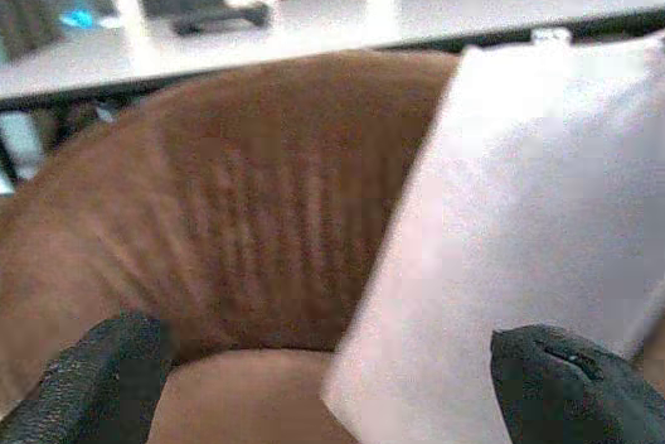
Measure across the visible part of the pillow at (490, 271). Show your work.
Real span ≈ 22.3 cm
Endpoints: (389, 227), (642, 339)
Span in pixels = √((642 − 389)² + (339 − 227)²) = 277 px
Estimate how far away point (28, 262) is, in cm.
61.6
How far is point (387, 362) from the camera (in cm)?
48.3
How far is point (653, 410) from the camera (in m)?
0.067
